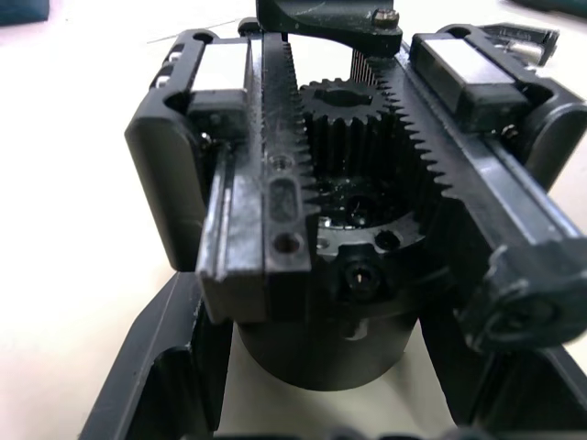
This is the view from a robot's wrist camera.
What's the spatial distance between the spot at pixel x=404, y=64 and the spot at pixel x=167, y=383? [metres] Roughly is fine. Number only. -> 0.07
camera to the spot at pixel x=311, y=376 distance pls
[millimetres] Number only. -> 73
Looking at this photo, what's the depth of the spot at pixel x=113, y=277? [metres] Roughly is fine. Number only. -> 0.11
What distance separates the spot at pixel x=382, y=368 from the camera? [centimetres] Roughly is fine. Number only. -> 8
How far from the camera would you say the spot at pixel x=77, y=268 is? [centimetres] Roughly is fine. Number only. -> 11
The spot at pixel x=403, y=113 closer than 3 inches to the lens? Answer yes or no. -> Yes.
